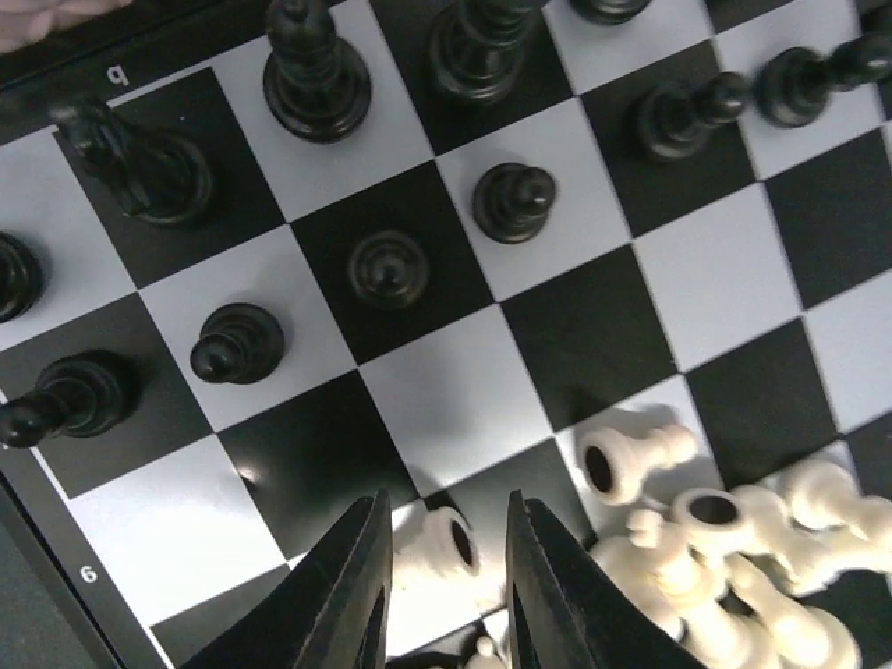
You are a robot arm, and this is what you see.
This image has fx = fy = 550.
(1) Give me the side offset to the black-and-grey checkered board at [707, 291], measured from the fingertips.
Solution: right: 5.5 cm
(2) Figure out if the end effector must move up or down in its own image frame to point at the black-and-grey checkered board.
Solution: up
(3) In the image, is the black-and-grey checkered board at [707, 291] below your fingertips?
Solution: no
